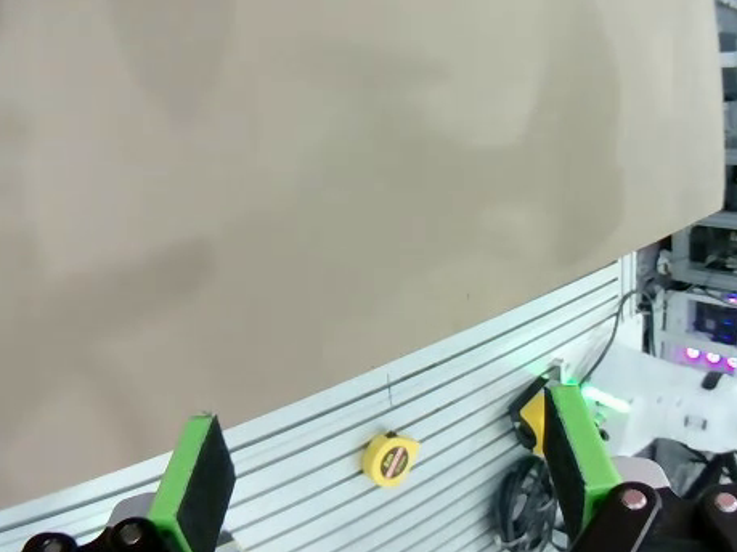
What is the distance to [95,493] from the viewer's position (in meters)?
0.463

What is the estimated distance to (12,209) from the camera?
10.80 inches

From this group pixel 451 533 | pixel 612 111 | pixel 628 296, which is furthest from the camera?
pixel 628 296

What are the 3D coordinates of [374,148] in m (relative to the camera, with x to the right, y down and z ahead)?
(0.004, -0.091, 0.409)

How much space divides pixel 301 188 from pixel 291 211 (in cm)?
1.6

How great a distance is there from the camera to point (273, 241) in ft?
1.229

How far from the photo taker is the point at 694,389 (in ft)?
2.409

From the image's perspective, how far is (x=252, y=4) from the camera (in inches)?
13.12

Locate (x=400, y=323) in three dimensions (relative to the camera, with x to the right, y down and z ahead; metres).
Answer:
(0.025, 0.037, 0.451)

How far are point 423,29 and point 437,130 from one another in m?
0.080

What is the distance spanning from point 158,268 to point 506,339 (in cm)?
52.3

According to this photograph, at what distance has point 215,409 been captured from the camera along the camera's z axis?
14.51 inches

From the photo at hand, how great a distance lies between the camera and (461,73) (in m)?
0.445

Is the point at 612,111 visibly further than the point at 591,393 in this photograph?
No

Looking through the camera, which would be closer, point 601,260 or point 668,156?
point 601,260

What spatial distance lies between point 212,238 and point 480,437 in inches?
20.86

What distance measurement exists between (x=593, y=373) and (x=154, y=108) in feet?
2.489

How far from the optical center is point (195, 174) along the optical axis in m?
0.334

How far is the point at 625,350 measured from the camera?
2.850ft

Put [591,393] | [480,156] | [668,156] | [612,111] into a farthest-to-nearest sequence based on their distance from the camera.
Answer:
[591,393] → [668,156] → [612,111] → [480,156]

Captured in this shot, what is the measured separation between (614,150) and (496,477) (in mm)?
479

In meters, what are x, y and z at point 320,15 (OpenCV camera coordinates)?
(-0.033, -0.174, 0.362)

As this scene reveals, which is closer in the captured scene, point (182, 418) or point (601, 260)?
point (182, 418)
